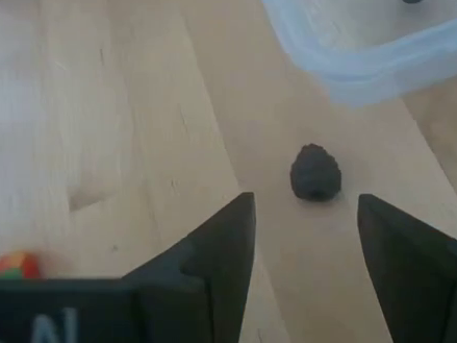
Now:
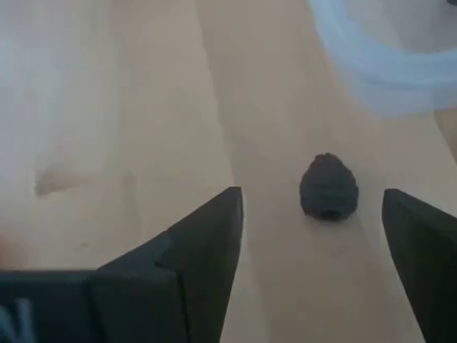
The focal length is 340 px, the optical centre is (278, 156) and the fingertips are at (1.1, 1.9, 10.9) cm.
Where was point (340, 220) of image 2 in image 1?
[327, 200]
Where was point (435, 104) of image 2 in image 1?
[401, 90]
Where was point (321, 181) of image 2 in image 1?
[308, 169]
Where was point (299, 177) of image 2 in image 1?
[289, 167]
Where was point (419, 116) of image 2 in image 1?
[387, 102]
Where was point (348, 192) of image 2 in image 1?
[332, 175]
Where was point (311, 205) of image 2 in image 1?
[301, 190]
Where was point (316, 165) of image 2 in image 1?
[303, 155]
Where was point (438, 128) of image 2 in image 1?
[406, 110]
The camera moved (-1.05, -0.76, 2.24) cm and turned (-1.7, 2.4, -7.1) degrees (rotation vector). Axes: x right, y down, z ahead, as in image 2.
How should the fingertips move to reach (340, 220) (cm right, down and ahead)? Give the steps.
In image 1: (327, 200)
Lens distortion: small
Corrected for the turn = (327, 200) rotated by (1.7, -2.4, 7.1) degrees = (307, 194)
Shift in x = 307 - 340 = -33 px
Pixels from centre = 307 - 278 = 29 px
Depth = (focal length · move right - pixels from centre · move ahead) / shift = (340 · (-1.05) - 29 · 2.24) / (-33) = (-357 - 64.96) / (-33) = -421.96 / (-33) = 12.8 cm
Right of the camera = (x - centre x) · depth / focal length = (340 - 278) · 12.8 / 340 = 2.3 cm
Down from the camera = (y - centre y) · depth / focal length = (220 - 156) · 12.8 / 340 = 2.4 cm
From the fingertips = (right, down, depth) - fingertips = (2.3, 2.4, 12.8) - (1.1, 1.9, 10.9) = (1.2, 0.5, 1.9) cm
If I closed now, would that point be between the fingertips? no
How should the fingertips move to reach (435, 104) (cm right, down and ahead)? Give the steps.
In image 1: (401, 90)
Lens distortion: small
Corrected for the turn = (401, 90) rotated by (1.7, -2.4, 7.1) degrees = (394, 95)
Shift in x = 394 - 435 = -41 px
Pixels from centre = 394 - 278 = 116 px
Depth = (focal length · move right - pixels from centre · move ahead) / shift = (340 · (-1.05) - 116 · 2.24) / (-41) = (-357 - 259.84) / (-41) = -616.84 / (-41) = 15.0 cm
Right of the camera = (x - centre x) · depth / focal length = (435 - 278) · 15.0 / 340 = 6.9 cm
Down from the camera = (y - centre y) · depth / focal length = (104 - 156) · 15.0 / 340 = -2.3 cm
From the fingertips = (right, down, depth) - fingertips = (6.9, -2.3, 15.0) - (1.1, 1.9, 10.9) = (5.8, -4.2, 4.1) cm
If I closed now, would that point be between the fingertips? no
